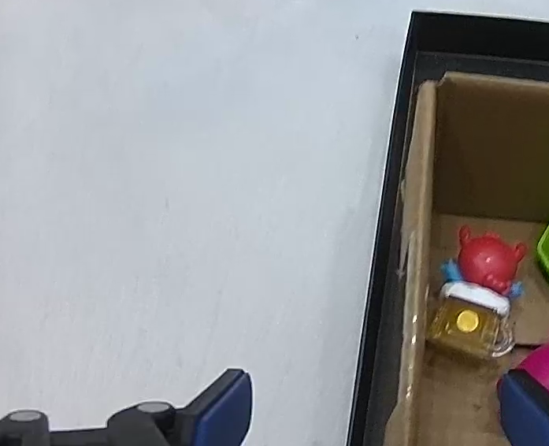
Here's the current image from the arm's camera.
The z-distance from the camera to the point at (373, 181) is 33 centimetres.
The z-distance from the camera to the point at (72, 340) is 31 centimetres.
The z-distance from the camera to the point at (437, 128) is 25 centimetres.
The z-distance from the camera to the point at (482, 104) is 23 centimetres.
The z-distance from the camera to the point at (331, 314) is 29 centimetres.
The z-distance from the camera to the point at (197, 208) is 35 centimetres.
